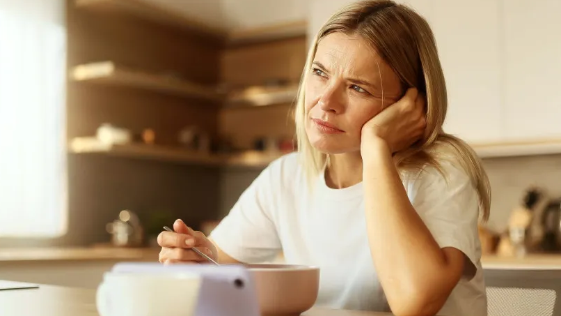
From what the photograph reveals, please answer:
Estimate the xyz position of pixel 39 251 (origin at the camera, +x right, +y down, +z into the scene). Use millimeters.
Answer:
(-1108, 429, 3309)

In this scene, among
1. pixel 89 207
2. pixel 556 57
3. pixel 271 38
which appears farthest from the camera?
pixel 271 38

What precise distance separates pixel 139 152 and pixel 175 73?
0.64 m

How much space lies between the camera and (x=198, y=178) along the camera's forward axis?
4.55 meters

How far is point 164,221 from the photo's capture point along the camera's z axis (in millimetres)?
3898

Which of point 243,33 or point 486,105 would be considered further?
point 243,33

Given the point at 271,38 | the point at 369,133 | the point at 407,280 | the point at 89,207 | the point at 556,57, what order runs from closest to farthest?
the point at 407,280 < the point at 369,133 < the point at 556,57 < the point at 89,207 < the point at 271,38

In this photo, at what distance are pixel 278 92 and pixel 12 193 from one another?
155 cm

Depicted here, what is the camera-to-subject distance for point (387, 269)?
1.07 meters

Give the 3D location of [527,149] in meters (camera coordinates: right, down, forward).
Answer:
(1.20, -0.04, 3.47)

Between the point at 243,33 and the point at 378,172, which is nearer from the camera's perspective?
the point at 378,172

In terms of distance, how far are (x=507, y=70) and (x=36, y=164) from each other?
227cm

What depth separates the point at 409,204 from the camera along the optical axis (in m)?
1.12

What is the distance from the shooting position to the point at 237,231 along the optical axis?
1544mm

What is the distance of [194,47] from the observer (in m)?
4.54

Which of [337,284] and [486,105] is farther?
[486,105]

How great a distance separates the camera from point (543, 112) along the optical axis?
3219 mm

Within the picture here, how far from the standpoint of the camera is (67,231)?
12.1 feet

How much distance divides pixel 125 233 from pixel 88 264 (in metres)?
0.62

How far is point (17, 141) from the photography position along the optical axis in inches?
132

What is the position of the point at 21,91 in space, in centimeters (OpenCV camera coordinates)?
(-122, -31, 339)

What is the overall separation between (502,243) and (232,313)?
2910 mm

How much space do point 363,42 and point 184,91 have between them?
2875mm
